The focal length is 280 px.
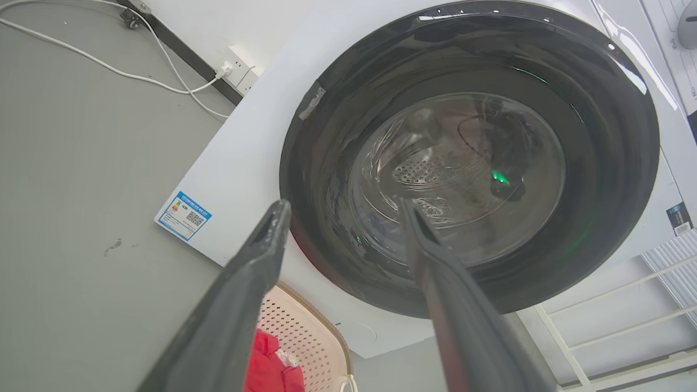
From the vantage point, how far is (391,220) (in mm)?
519

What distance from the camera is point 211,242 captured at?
568 millimetres

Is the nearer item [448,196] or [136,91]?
[448,196]

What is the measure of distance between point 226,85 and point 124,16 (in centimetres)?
37.6

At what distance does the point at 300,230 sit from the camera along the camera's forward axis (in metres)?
0.460

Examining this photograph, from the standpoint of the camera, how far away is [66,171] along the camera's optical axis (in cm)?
52.6

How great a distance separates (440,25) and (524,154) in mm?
225

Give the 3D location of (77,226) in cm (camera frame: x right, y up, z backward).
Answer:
(-49.5, -5.6, -49.0)

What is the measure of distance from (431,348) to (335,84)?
100.7cm

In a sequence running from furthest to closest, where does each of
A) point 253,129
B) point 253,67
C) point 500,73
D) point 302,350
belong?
point 253,67 → point 302,350 → point 253,129 → point 500,73

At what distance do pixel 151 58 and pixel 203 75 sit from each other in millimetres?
177

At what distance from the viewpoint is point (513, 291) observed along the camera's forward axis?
0.473m

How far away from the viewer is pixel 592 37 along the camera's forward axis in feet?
0.892

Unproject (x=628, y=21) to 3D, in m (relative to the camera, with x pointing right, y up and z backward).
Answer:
(0.323, 0.202, -0.291)

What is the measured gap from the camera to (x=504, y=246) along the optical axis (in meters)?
0.465

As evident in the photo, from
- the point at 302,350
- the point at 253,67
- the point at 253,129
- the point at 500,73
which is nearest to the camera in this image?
the point at 500,73

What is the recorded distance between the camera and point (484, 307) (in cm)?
6.3

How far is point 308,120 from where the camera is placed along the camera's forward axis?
0.354 m

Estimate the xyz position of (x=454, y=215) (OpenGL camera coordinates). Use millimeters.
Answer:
(191, -34, -498)

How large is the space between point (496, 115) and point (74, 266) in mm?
707

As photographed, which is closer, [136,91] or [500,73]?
[500,73]

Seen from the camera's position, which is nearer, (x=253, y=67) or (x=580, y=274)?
(x=580, y=274)

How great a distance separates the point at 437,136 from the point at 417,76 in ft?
0.398
